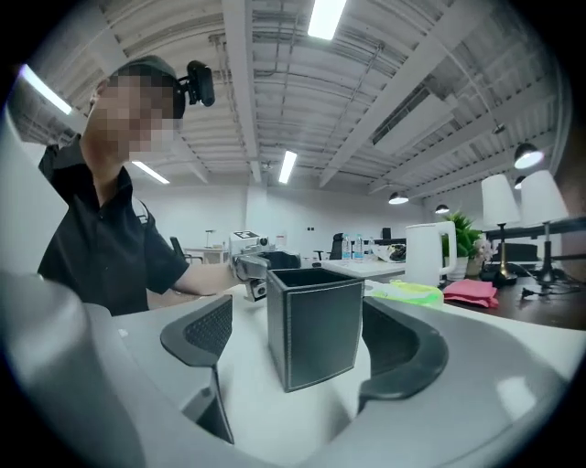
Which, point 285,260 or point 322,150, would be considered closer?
point 285,260

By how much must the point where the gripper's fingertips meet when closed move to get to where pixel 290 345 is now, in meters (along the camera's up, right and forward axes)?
(-0.049, 0.004, -0.006)

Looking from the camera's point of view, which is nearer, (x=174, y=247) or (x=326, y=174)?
(x=174, y=247)

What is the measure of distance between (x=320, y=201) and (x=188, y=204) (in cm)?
407.6

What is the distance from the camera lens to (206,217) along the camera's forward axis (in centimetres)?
362.4

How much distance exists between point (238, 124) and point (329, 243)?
12.050 ft

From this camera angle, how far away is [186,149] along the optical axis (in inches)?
98.29

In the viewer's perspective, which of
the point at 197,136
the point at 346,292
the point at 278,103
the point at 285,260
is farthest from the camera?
the point at 197,136

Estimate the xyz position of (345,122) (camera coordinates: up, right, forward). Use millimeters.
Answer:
(1975, 938, 2046)

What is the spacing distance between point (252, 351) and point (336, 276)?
0.159 m

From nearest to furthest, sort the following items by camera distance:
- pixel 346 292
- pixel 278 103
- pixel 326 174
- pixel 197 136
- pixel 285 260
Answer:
pixel 346 292
pixel 285 260
pixel 278 103
pixel 197 136
pixel 326 174

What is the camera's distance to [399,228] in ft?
14.051

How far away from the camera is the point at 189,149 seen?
260.9 cm

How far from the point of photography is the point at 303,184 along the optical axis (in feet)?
13.484

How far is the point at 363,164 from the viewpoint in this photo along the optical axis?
3.255m

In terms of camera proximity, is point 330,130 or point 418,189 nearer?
point 330,130

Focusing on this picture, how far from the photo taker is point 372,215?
4229 millimetres

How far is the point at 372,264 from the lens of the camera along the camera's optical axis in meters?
0.910

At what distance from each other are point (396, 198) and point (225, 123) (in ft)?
13.328

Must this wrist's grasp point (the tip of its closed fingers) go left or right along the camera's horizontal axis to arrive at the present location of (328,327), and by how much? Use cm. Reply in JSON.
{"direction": "right", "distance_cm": 3.8}

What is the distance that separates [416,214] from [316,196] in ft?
13.778

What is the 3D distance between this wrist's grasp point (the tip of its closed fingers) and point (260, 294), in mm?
206

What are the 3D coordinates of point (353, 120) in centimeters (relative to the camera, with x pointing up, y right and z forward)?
(198.0, 107.2, 197.3)

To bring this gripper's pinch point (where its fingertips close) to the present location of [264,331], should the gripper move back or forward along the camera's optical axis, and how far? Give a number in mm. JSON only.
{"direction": "forward", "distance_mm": 99}

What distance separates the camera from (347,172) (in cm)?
371.6

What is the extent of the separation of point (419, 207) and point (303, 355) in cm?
685.1

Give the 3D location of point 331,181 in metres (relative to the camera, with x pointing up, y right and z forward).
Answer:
(1.578, 1.217, 4.220)
